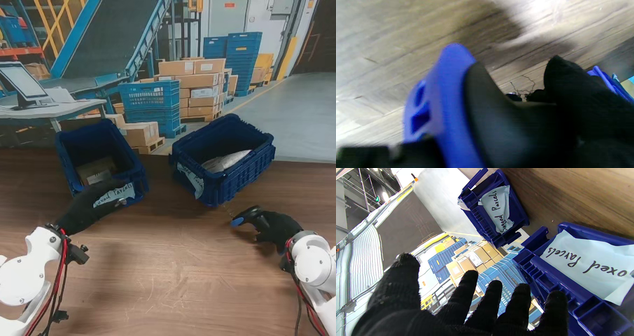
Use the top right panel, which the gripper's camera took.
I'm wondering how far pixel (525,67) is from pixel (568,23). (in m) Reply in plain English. Around 0.049 m, point to point.
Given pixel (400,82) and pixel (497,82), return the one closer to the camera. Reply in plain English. That would be pixel (400,82).
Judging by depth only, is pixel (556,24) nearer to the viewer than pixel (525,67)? Yes
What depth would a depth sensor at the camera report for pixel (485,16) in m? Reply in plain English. It's about 0.083 m away.
